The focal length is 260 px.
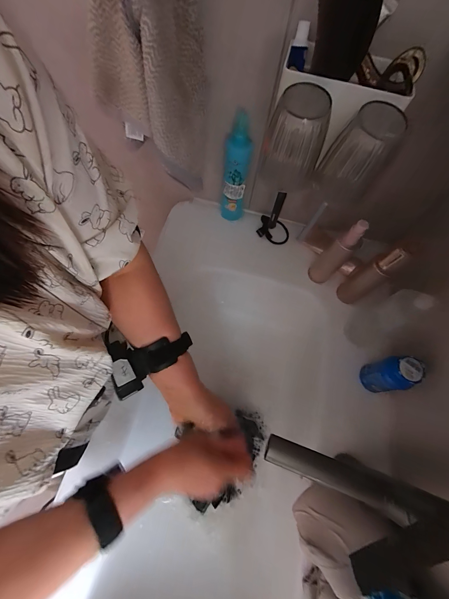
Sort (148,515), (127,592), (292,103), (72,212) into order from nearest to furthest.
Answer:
(72,212)
(292,103)
(127,592)
(148,515)

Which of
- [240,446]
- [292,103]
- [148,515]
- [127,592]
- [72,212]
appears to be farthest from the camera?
[148,515]

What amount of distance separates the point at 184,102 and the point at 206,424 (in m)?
0.42

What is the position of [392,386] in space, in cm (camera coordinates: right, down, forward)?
(25.2, 13.1, 38.4)

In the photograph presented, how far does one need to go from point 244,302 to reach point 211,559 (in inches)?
17.57

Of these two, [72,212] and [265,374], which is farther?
[265,374]

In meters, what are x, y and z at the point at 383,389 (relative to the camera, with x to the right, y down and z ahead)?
(0.255, 0.144, 0.411)

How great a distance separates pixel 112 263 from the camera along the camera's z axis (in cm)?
26.2

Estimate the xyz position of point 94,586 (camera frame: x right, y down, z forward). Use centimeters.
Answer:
(-19.2, 42.2, 37.7)

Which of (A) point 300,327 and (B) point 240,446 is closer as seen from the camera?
(B) point 240,446

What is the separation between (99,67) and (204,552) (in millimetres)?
737

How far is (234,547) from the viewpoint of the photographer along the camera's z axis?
1.470 feet

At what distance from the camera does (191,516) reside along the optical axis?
0.47 meters

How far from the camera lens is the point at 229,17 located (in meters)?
0.30

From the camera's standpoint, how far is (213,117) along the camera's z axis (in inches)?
15.90

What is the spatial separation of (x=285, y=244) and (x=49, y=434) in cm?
48.5

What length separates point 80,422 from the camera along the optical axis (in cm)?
32.0

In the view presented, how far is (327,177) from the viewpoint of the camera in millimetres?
345

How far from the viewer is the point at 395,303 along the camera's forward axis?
1.188ft

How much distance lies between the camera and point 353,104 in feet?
0.97

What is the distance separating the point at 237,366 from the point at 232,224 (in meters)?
0.30

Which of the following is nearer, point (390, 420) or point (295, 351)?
point (390, 420)

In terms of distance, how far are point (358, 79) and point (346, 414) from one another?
480 mm
